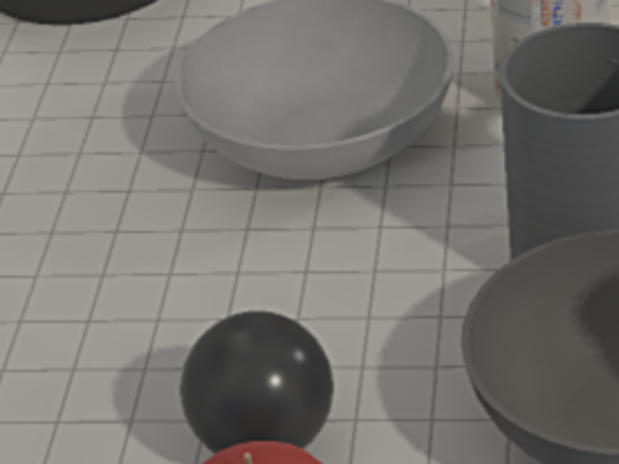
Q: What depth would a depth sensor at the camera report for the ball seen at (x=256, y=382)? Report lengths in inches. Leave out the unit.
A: 30.7
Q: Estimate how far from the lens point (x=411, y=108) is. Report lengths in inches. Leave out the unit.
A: 39.5
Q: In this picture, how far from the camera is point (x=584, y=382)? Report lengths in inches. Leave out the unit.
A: 32.9
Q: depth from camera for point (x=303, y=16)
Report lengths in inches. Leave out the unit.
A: 41.1
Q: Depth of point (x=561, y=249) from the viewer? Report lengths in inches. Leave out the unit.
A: 33.1
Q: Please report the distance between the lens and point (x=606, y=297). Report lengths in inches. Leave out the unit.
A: 33.4
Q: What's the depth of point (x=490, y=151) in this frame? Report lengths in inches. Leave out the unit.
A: 38.8
